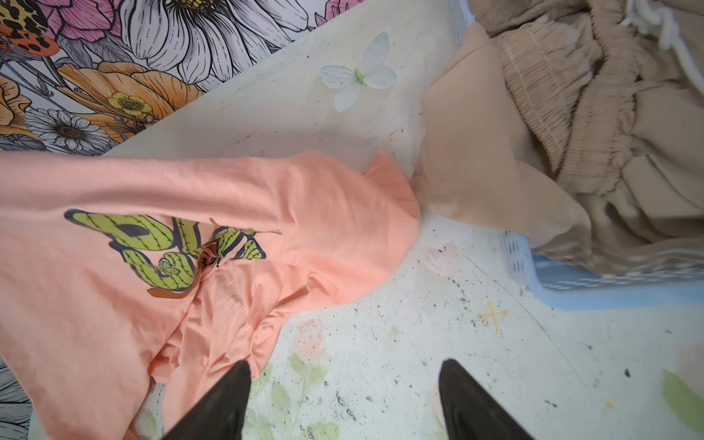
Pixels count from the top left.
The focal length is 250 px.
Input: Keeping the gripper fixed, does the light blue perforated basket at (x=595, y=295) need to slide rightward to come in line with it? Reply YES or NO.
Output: NO
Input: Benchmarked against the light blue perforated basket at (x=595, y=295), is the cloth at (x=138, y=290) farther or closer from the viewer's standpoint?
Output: farther
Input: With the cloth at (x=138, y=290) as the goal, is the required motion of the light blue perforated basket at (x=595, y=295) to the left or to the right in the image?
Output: left
